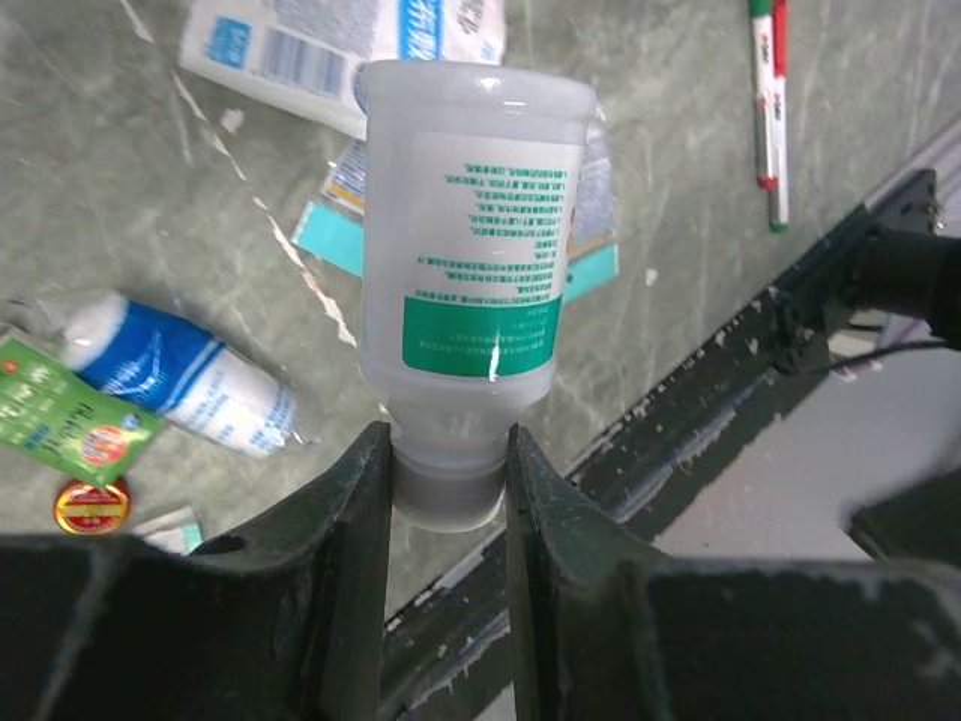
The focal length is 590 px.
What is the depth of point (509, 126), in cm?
9.8
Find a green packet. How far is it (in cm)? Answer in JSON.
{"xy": [87, 434], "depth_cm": 20.7}
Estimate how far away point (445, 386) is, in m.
0.115
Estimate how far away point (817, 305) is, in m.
0.446
